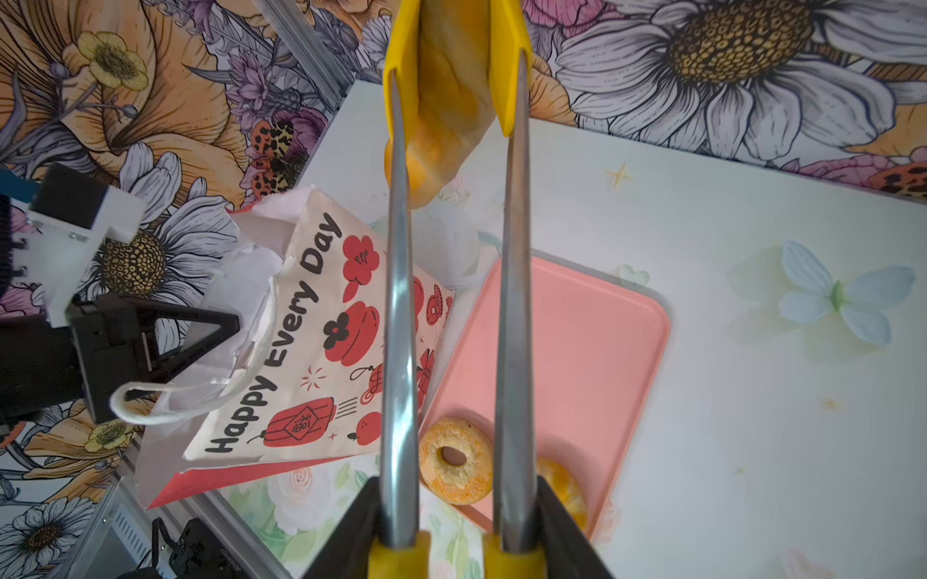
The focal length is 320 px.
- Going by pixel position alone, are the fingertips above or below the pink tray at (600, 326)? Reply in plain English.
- The fingertips appear below the pink tray at (600, 326) in the picture.
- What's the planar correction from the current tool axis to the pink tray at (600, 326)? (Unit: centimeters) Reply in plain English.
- Aligning the claw with the pink tray at (600, 326) in the end effector's frame takes 16.9 centimeters right and 10.8 centimeters down.
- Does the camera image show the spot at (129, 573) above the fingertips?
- No.
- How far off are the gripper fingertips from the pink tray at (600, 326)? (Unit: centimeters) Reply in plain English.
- From the end effector fingertips to the pink tray at (600, 326) it is 33.7 centimeters.
